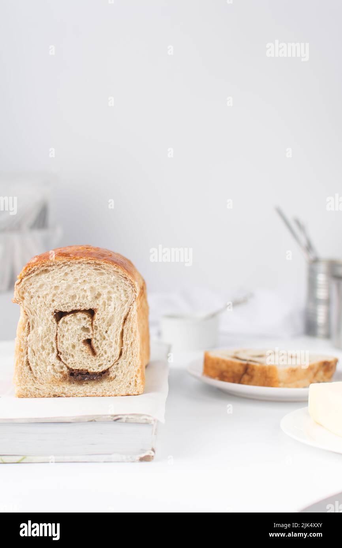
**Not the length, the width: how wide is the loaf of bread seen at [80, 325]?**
about 103mm

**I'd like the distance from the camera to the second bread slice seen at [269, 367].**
about 732mm

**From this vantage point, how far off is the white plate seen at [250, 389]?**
about 721mm

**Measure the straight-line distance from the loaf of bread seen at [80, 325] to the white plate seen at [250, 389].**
about 166mm

